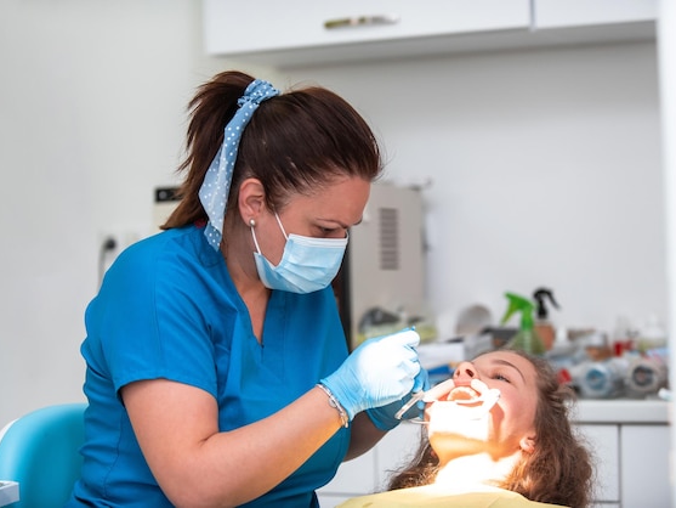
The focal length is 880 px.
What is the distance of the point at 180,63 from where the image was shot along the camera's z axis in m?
2.85

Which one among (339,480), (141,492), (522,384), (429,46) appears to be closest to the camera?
(141,492)

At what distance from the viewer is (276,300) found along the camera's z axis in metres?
1.41

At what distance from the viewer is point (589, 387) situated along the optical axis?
80.5 inches

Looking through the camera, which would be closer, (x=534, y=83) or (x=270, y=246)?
(x=270, y=246)

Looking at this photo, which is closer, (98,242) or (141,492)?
(141,492)

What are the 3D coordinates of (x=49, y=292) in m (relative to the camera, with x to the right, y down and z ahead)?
(-0.95, 0.13, 2.91)

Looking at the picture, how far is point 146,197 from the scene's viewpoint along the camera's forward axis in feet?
9.45

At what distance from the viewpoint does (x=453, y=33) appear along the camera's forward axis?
2.30 metres

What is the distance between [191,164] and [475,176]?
1444 mm

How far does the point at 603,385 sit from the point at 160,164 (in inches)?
61.8

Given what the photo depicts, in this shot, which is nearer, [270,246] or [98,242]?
[270,246]

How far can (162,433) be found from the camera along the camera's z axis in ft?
3.64

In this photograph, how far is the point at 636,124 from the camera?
2518mm

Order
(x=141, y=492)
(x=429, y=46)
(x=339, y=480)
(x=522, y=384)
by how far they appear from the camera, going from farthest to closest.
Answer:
(x=429, y=46) → (x=339, y=480) → (x=522, y=384) → (x=141, y=492)

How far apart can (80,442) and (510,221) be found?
1.54 m

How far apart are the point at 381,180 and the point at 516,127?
44 centimetres

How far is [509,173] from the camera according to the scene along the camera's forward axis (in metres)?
2.62

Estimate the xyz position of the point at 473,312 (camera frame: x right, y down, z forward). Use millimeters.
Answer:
(404, 175, 2602)

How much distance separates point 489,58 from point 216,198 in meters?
1.57

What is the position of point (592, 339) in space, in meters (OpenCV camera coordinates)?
(0.69, 0.23, 2.37)

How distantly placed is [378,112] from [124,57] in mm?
866

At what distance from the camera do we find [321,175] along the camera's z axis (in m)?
1.26
